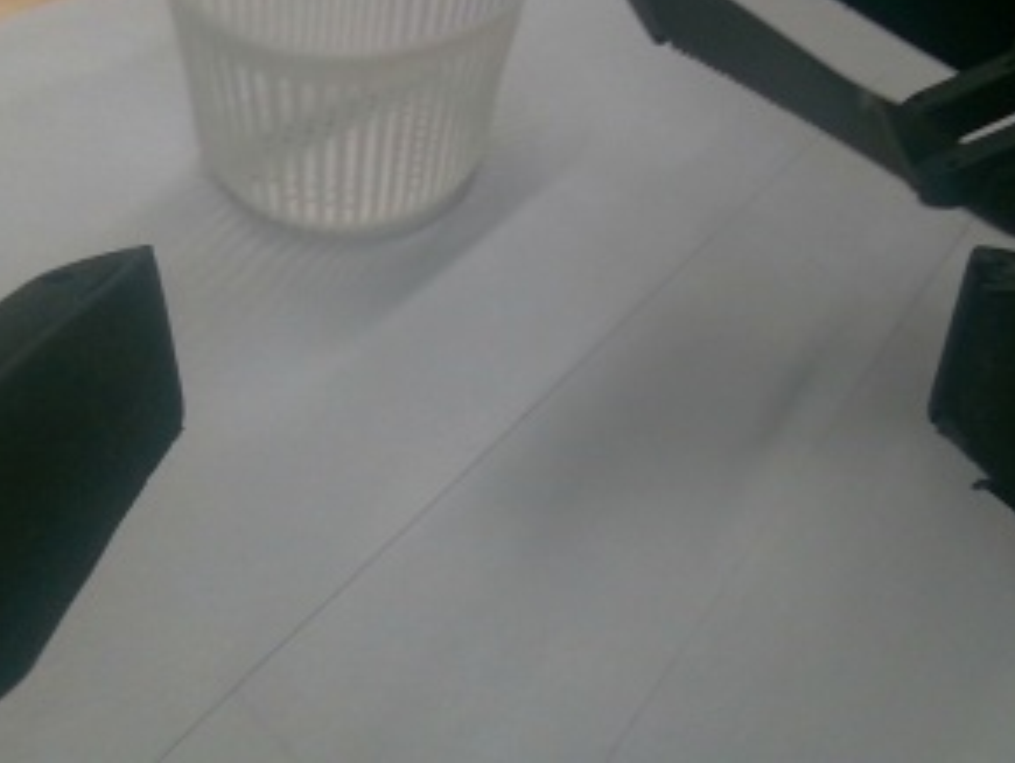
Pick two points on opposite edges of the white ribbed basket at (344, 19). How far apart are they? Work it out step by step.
Physical span ≈ 11.0 cm
Edge pixels: (190, 77), (498, 77)
Span in pixels = 498 − 190 = 308 px
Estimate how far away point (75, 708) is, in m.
0.20
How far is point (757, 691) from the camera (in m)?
0.24
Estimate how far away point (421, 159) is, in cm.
29.3
